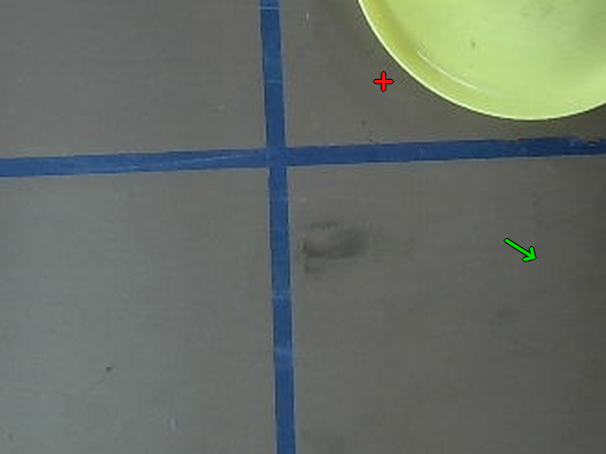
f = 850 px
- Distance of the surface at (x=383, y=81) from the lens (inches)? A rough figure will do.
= 17
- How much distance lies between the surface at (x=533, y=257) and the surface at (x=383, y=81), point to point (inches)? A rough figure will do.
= 5
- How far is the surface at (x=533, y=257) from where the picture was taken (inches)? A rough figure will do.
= 18
